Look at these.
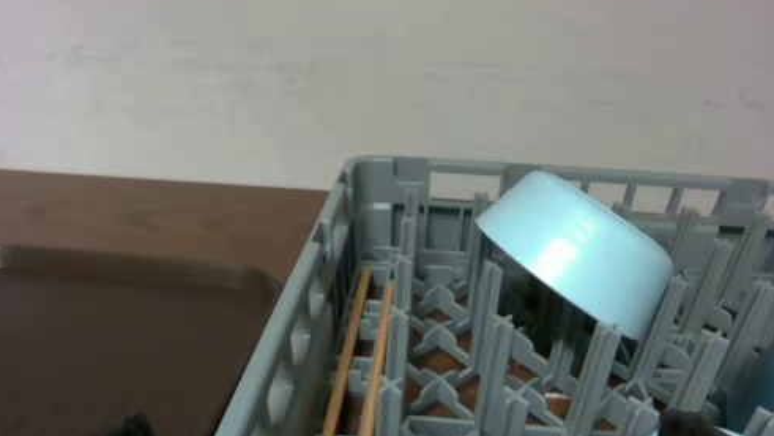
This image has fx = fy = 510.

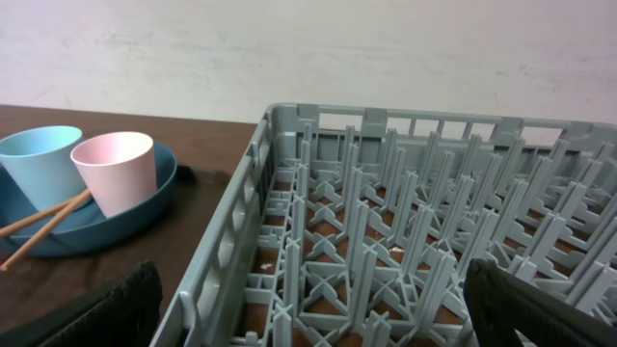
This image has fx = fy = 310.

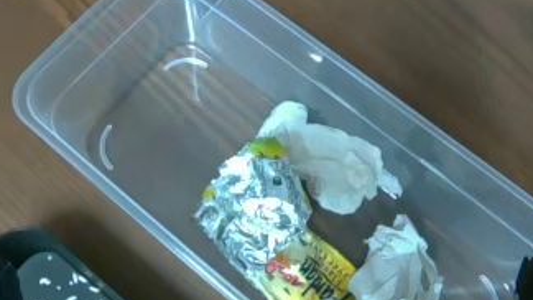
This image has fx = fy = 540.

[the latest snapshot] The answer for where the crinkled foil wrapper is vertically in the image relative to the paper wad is up.
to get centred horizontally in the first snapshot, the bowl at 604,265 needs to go left.
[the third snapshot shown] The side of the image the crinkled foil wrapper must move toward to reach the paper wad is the right.
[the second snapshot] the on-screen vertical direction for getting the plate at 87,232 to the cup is up
